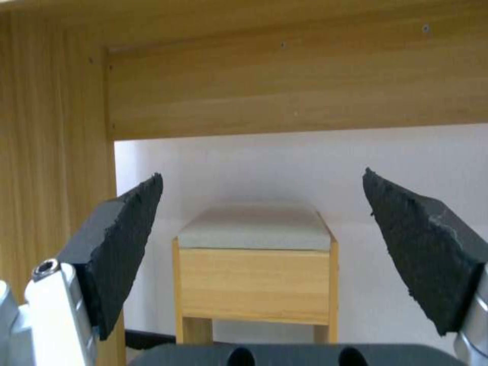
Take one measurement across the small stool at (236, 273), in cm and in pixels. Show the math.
Real span ≈ 34.3 cm
Edge pixels: (174, 274), (337, 272)
Span in pixels = √((337 − 174)² + (274 − 272)²) = 163 px
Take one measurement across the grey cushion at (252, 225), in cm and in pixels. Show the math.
Real span ≈ 30.4 cm
Edge pixels: (189, 224), (325, 227)
Span in pixels = √((325 − 189)² + (227 − 224)²) = 136 px
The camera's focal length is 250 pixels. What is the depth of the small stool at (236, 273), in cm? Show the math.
Depth = focal length × real span ÷ span in pixels = 250 × 34.3 ÷ 163 = 52.6 cm
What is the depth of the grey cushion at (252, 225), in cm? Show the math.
Depth = focal length × real span ÷ span in pixels = 250 × 30.4 ÷ 136 = 55.9 cm
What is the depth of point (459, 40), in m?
0.56
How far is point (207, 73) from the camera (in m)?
0.68
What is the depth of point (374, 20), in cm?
59.3
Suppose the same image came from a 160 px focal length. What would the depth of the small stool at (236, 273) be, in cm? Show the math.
Depth = focal length × real span ÷ span in pixels = 160 × 34.3 ÷ 163 = 33.7 cm
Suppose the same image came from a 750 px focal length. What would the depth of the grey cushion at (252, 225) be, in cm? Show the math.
Depth = focal length × real span ÷ span in pixels = 750 × 30.4 ÷ 136 = 167.6 cm
